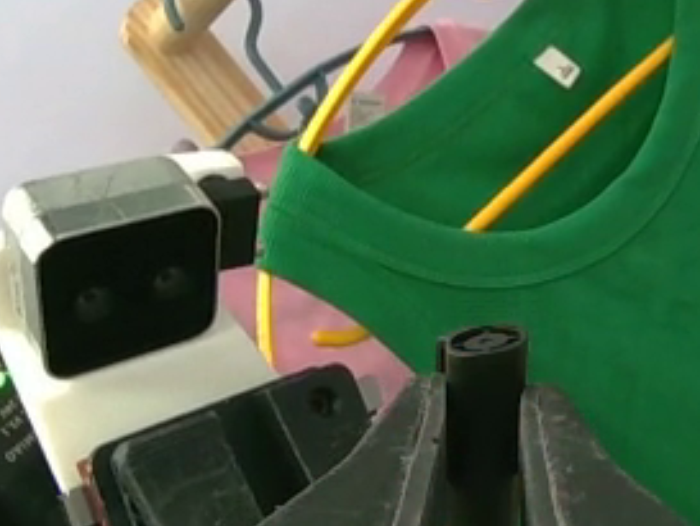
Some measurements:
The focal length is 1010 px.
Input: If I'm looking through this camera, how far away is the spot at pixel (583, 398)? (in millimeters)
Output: About 421 mm
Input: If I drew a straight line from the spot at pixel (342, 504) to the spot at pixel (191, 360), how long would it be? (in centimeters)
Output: About 16.2 cm
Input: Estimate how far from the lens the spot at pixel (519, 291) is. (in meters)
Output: About 0.408 m
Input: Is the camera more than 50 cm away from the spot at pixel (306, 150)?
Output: No
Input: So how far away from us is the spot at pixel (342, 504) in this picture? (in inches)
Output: About 3.7 in
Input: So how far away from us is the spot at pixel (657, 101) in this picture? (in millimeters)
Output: About 432 mm
